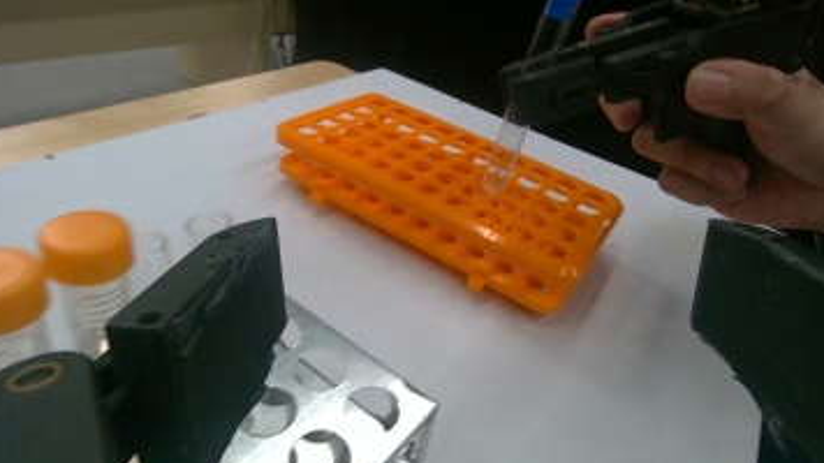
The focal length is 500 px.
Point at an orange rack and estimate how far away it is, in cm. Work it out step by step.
Position in the image: (410, 179)
Edge pixels: (279, 125), (590, 262)
Size in the image = √((590 - 279)² + (262 - 125)²) = 340 px
Real size ≈ 24.3 cm
Depth = focal length · real size / size in the image = 500 · 24.3 / 340 = 35.7 cm
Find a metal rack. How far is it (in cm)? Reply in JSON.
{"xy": [352, 422], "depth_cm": 16.2}
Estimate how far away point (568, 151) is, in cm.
54.0
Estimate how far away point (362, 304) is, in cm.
31.0
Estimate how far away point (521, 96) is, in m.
0.234
